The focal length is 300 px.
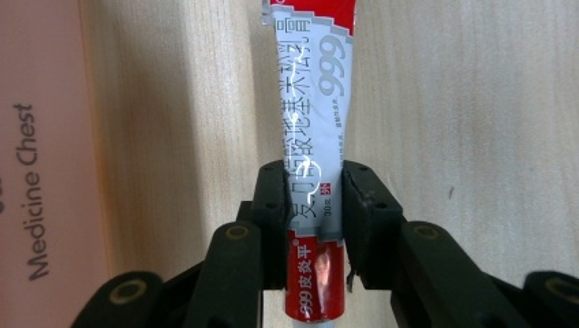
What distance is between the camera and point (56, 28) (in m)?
0.112

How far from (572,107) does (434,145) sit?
0.177ft

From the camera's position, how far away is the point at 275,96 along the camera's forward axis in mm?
124

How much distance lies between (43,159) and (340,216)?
10.1 cm

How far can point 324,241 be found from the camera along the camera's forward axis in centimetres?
8.6

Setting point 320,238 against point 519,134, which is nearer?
point 320,238

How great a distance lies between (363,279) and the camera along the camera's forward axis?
0.247ft

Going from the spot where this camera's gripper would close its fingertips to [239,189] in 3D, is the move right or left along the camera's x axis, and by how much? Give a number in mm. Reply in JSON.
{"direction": "left", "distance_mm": 31}

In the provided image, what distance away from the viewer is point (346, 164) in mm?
91

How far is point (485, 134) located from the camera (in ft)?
0.384

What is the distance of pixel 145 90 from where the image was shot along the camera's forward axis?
12.9 centimetres

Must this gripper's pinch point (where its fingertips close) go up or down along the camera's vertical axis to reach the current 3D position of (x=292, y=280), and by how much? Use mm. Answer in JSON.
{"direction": "down", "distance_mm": 27}

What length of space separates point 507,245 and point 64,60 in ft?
0.617

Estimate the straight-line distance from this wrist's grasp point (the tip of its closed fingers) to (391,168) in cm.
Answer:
3.3

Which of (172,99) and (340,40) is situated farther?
(172,99)

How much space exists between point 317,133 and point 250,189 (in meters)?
0.050

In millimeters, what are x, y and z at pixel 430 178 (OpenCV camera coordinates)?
(57, 6, 119)

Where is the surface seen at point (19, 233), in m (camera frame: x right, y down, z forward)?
(-0.082, 0.021, 0.090)

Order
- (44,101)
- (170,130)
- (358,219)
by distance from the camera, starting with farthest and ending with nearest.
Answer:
(170,130) → (44,101) → (358,219)

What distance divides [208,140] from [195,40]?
4.3cm

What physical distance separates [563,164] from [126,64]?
0.185 meters

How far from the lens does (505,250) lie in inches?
4.60

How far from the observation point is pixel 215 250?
0.061 m

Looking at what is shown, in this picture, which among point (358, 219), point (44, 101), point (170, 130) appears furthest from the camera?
point (170, 130)

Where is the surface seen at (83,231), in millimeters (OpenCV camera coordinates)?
(-81, 26, 116)

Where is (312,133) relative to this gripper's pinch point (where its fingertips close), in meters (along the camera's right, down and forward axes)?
(-0.003, -0.016, -0.028)

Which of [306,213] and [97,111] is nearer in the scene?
[306,213]
